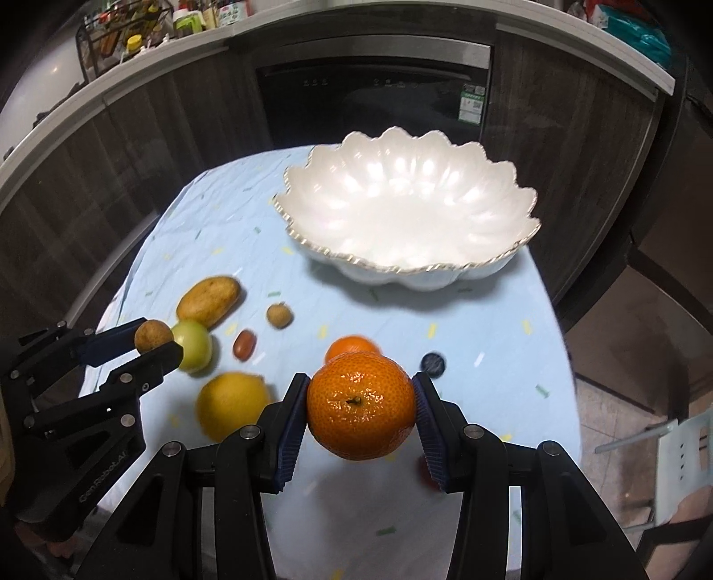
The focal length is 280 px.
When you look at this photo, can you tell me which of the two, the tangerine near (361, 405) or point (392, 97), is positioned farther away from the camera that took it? point (392, 97)
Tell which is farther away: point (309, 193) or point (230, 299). point (309, 193)
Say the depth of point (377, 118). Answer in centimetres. 50.5
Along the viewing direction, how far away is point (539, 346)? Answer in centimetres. 21.4
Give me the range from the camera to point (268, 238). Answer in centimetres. 32.1
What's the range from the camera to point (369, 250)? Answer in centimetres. 28.7
